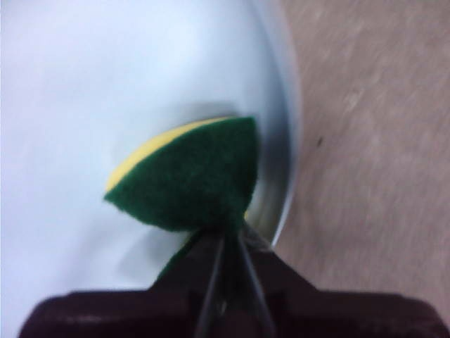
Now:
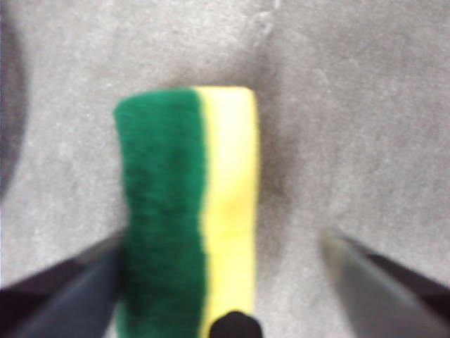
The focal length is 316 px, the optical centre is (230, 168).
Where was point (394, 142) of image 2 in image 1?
[397, 190]
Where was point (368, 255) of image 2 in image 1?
on the gripper
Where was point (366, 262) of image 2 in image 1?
on the gripper
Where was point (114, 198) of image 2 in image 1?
hidden
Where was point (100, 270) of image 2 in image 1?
on the gripper
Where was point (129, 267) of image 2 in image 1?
on the gripper
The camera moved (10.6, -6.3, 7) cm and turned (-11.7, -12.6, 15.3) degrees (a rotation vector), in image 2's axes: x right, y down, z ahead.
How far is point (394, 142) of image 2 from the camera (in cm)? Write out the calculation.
In image 1: (397, 190)
Lens distortion: small
Without the rotation = (397, 190) rotated by (11.7, 12.6, -15.3) degrees = (495, 60)
Parallax in x = 495 - 394 = 101 px
Pixels from centre = 495 - 230 = 265 px
Depth = (focal length × move right - pixels from centre × move ahead) / parallax = (316 × 10.6 - 265 × 7) / 101 = (3349.6 - 1855) / 101 = 1494.6 / 101 = 14.8 cm
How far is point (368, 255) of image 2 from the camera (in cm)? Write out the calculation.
In image 1: it moves with the camera, so can't triangulate
Estimated depth ≈ 10.1 cm
